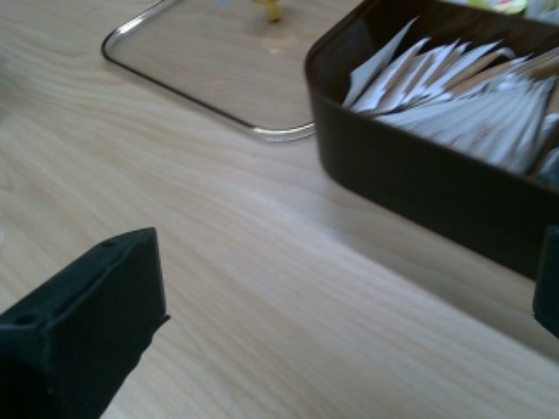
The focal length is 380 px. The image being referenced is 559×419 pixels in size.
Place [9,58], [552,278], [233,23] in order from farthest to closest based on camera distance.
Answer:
[9,58] > [233,23] > [552,278]

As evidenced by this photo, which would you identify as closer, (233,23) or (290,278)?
(290,278)

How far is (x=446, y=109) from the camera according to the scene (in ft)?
0.592

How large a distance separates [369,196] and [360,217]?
0.013m

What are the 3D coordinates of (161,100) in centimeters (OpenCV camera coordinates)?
(-9.2, -8.6, 30.8)

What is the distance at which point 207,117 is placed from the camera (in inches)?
11.22

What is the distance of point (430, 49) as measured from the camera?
0.796 feet

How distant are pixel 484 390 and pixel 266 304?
10.4 centimetres

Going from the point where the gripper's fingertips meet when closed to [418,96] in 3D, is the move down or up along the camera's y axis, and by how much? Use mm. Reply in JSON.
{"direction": "up", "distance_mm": 70}

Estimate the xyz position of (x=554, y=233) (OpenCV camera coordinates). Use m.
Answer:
(0.056, 0.005, 0.072)

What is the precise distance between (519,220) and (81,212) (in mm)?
248

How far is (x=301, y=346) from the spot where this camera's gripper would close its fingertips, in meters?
0.087

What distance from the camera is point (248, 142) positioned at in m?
0.262

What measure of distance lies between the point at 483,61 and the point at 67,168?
11.05 inches

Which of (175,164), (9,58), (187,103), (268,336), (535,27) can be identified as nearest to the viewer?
(268,336)

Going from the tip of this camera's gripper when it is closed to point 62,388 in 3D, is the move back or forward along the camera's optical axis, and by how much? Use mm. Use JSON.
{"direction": "back", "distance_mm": 53}

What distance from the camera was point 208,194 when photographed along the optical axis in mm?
241

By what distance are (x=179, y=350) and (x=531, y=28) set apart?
10.16 inches

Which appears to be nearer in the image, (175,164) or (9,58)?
(175,164)

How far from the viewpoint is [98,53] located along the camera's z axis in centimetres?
37.0

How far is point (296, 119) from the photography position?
0.267 meters

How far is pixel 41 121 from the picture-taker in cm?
32.1

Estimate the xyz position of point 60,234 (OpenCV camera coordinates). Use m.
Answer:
(-0.134, 0.016, 0.245)

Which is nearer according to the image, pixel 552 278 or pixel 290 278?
pixel 552 278

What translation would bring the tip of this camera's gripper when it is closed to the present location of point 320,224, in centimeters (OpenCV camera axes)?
(0.4, 0.2, 10.1)

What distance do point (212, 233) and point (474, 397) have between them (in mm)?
154

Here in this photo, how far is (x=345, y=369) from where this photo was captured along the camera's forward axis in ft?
0.546
